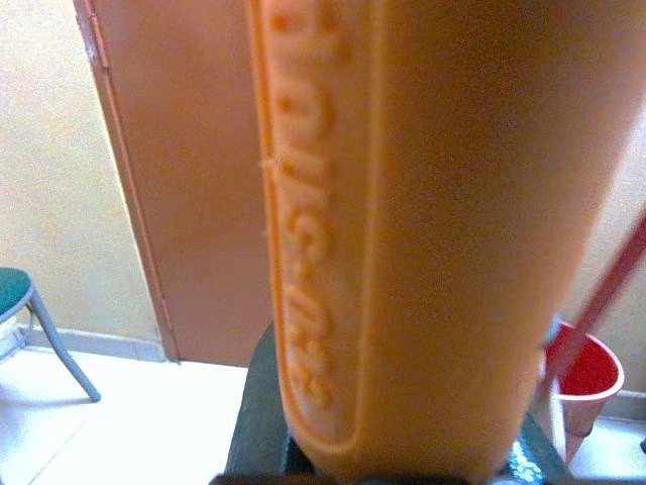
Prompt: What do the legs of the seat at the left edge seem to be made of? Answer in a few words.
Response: Grey metal, by the look of it

Prompt: Depth reading at the spot at pixel (391, 379)? A rough figure will do.
Response: about 61 mm

Prompt: Now determine: the orange handle at (424, 223) or the spot at pixel (81, 450), which is farther from the camera?
Response: the spot at pixel (81, 450)

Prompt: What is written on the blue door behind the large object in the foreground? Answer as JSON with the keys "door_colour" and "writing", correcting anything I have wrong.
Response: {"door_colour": "brown, not blue", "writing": null}

Prompt: From the camera's point of view, is the spot at pixel (123, 45) more than 500 mm away? True or false?
Response: true

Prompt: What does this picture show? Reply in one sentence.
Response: A large orange object with raised lettering fills the middle of the view, in a room with a brown door, pale walls, a light tiled floor, part of a stool on the left and a red container on the right.

